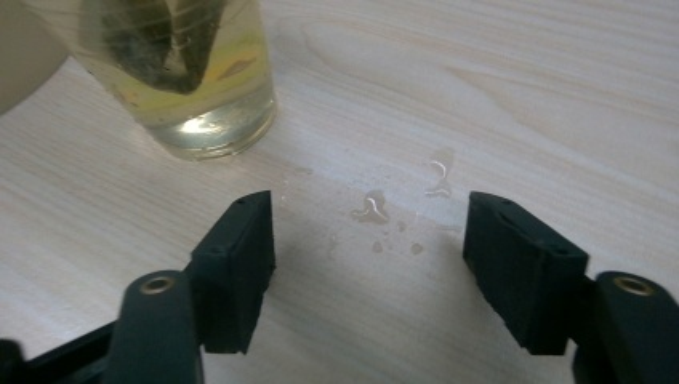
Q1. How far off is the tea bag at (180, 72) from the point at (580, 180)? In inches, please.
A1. about 5.2 inches

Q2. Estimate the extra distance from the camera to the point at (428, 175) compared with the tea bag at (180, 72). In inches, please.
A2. about 1.3 inches

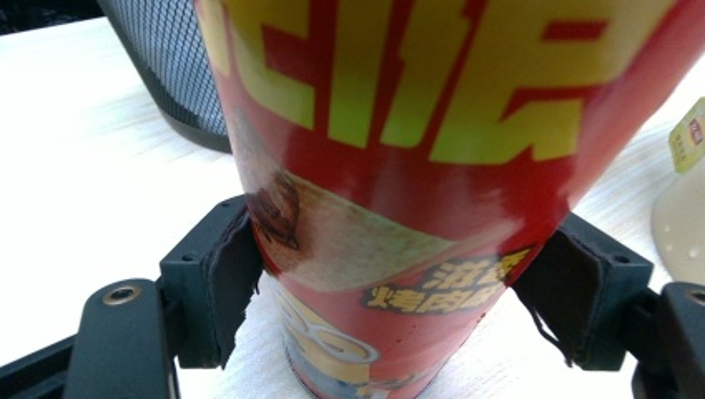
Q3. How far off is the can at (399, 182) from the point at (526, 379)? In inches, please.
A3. about 5.7 inches

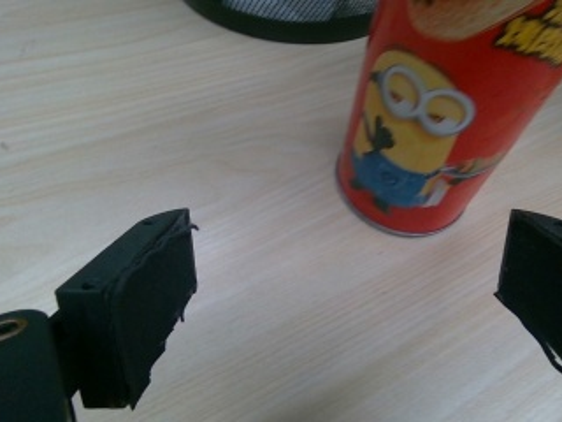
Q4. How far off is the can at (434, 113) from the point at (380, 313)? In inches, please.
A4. about 3.3 inches

